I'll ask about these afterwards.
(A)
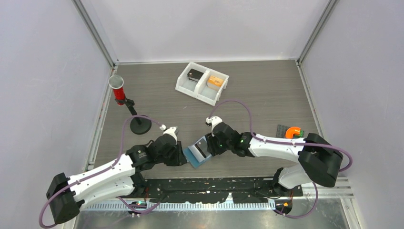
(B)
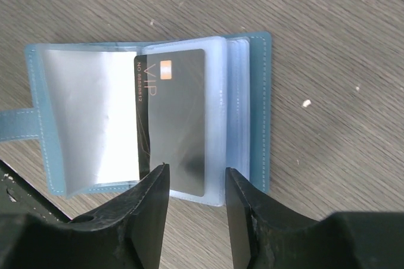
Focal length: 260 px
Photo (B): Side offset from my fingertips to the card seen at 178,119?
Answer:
Left by 1.0 cm
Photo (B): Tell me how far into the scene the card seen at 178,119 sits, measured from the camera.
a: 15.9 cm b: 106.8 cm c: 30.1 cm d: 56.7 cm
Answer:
a
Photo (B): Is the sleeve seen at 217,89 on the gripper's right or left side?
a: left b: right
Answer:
b
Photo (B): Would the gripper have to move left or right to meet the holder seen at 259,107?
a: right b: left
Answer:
a
